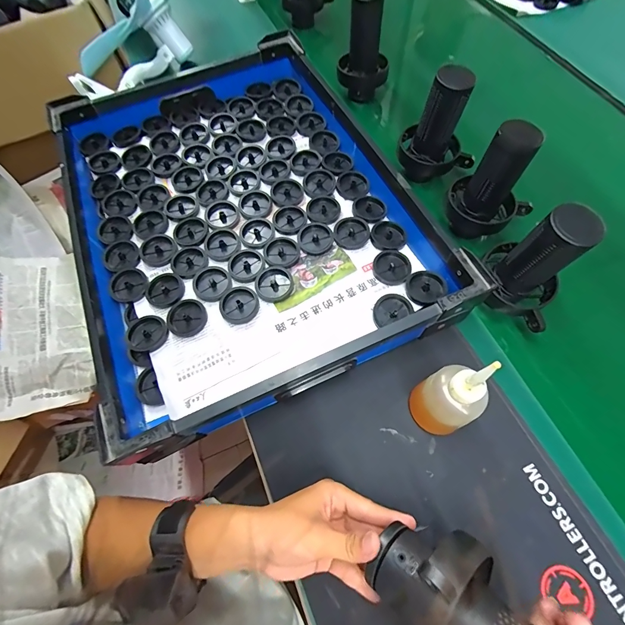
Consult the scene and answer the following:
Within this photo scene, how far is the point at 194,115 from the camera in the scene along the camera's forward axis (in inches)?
25.68

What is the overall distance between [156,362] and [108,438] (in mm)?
116

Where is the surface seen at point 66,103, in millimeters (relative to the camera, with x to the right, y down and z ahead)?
(-424, -360, 589)

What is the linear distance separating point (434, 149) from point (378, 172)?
9.7 centimetres

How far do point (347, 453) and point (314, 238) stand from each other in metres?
0.30

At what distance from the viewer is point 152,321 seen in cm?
46.9

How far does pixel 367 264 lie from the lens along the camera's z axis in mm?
494

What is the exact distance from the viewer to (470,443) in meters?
0.40

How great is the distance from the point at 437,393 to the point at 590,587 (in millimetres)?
244

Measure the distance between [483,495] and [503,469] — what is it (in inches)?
1.53

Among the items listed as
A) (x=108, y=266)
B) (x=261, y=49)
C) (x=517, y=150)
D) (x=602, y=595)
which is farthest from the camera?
(x=261, y=49)

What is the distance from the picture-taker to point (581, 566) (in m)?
0.35

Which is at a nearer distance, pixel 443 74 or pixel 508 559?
pixel 508 559

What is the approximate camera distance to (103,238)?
0.54 meters

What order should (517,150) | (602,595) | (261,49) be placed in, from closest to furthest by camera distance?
(602,595)
(517,150)
(261,49)

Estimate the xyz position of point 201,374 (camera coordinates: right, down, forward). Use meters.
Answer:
(-0.141, 0.079, 0.433)

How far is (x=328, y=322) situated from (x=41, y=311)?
0.70 meters

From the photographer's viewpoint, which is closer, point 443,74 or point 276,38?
point 443,74

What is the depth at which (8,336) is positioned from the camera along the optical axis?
755 millimetres

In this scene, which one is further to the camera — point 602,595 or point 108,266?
point 108,266

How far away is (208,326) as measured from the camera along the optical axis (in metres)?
0.46

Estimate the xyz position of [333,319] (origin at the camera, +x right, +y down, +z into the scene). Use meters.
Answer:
(0.028, 0.009, 0.457)

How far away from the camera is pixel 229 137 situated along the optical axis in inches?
24.66
